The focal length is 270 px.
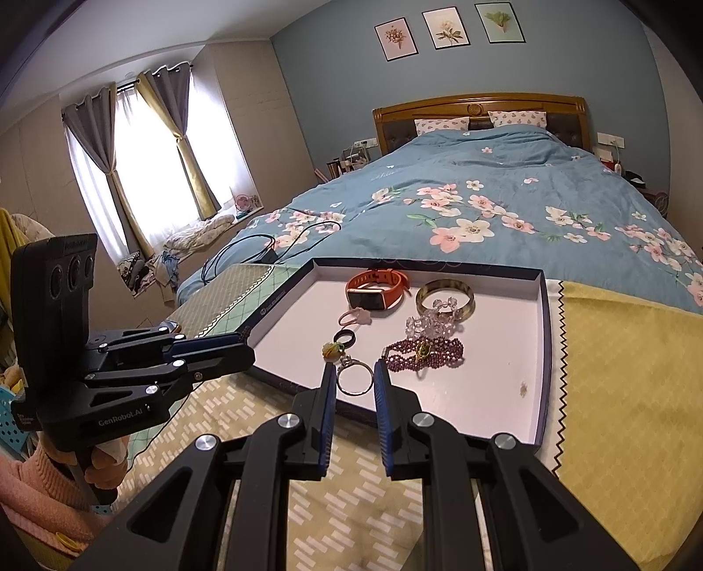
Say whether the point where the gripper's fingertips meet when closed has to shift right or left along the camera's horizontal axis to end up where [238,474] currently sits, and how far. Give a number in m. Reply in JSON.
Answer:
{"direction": "left", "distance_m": 0.036}

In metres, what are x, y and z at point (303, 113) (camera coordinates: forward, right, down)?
(2.377, -0.538, -2.083)

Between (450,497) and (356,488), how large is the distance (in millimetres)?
131

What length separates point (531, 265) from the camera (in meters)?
0.390

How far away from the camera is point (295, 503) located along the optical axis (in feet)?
0.492

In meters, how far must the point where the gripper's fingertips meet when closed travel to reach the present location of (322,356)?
0.137

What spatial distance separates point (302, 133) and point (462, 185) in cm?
253.2

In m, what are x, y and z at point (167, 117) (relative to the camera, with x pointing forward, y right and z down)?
(1.576, -1.705, -1.722)

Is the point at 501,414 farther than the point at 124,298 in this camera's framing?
No

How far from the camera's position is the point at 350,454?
0.175 metres

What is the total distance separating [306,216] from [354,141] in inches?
70.77

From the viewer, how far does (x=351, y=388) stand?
214mm

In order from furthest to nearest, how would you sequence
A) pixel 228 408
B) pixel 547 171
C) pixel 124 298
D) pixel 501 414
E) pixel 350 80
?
pixel 350 80 > pixel 124 298 > pixel 547 171 > pixel 228 408 > pixel 501 414

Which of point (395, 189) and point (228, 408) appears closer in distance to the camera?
point (228, 408)

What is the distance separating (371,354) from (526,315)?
0.160 metres

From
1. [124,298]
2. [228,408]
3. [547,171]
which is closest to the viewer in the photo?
[228,408]

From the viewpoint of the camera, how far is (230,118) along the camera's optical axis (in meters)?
1.850

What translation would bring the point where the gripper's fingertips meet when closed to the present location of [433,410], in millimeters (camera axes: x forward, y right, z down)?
(56, 59, 43)

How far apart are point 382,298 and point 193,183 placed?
261.7 centimetres

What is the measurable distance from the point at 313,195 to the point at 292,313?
110.3 cm

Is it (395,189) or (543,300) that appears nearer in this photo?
(543,300)

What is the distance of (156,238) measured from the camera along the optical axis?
6.287 feet

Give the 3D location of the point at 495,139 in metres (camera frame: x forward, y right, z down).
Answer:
(1.341, 0.931, -1.081)

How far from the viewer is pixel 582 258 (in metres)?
0.372

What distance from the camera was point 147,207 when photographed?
5.813 feet

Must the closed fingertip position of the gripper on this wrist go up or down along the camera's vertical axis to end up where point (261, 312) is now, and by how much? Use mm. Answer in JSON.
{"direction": "up", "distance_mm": 26}

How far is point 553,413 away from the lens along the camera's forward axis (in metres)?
0.145
